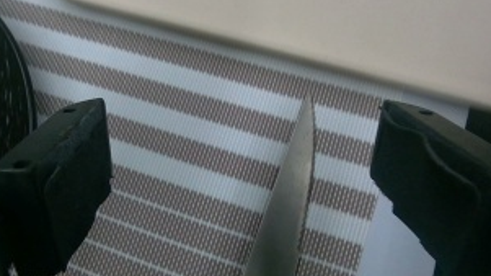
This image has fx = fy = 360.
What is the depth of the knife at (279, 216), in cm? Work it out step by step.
True span ≈ 1.7 cm
Opposite edges: (266, 212), (303, 225)
Apparent span = √((303 − 266)² + (225 − 212)²) = 39 px
Depth = focal length × true span / apparent span = 360 × 1.7 / 39 = 15.7 cm
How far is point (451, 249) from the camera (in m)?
0.077
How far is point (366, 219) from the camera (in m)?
0.157
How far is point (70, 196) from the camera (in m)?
0.080
